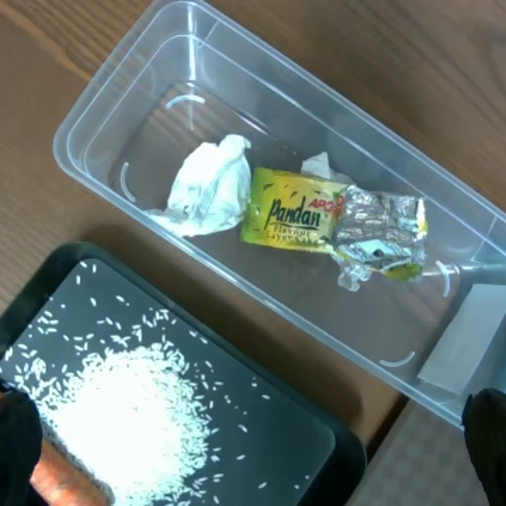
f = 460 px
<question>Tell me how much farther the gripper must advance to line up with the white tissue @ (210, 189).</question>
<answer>Around 24.2 centimeters forward.</answer>
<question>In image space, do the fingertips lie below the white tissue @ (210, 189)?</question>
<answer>Yes.</answer>
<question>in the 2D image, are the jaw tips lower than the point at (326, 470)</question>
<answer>No.</answer>
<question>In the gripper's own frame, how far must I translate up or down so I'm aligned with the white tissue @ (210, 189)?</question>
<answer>The gripper should go 3.0 centimeters down.</answer>
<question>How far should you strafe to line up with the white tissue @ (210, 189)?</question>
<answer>2.8 centimeters left.</answer>
